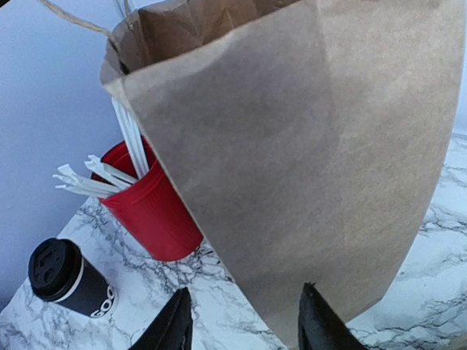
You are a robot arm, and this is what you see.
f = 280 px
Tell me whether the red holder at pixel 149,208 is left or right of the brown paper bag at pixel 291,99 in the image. left
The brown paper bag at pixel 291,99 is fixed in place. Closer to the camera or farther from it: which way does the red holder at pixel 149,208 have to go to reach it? closer
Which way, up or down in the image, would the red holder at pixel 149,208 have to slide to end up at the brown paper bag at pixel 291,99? up
